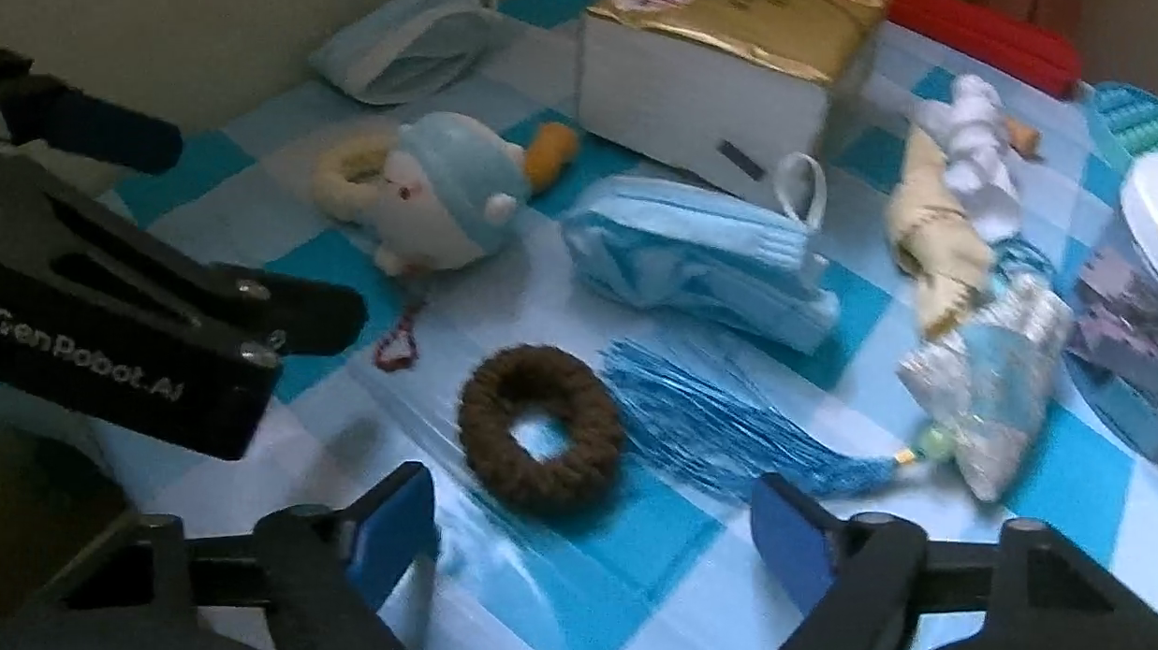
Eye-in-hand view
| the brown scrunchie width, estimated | 40 mm. |
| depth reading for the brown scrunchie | 179 mm. |
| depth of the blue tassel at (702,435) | 184 mm. |
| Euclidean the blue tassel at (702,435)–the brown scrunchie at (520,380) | 50 mm. |
